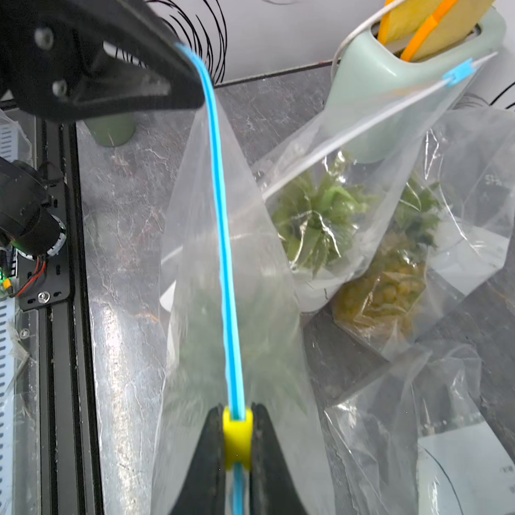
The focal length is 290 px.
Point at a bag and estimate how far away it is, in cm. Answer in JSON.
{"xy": [426, 460], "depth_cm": 30.2}
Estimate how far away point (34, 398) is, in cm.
36.2
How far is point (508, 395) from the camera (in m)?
0.37
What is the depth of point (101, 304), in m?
0.41
